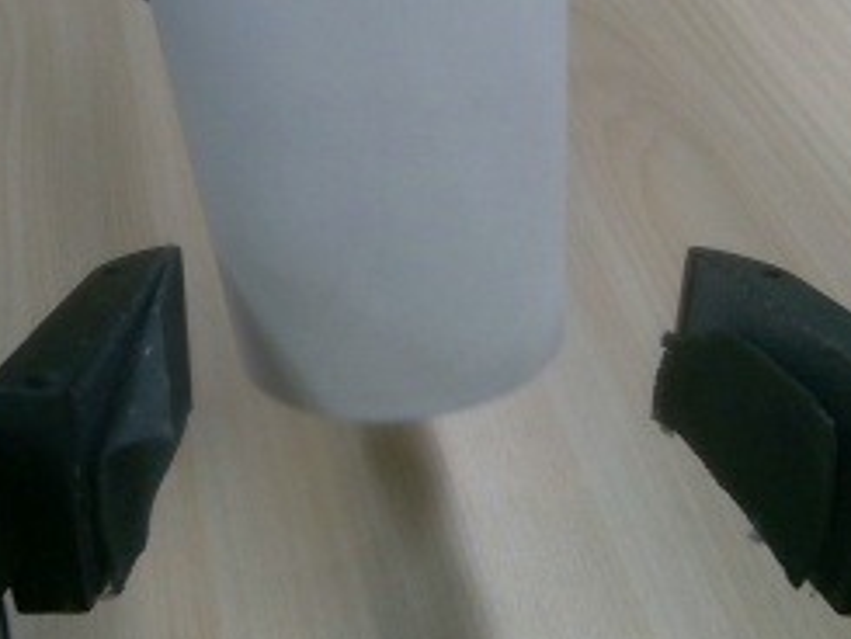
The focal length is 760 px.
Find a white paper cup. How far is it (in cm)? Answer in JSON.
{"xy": [373, 119], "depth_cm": 9.2}
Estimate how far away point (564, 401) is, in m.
0.174
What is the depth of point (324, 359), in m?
0.105
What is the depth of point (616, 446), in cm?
16.8
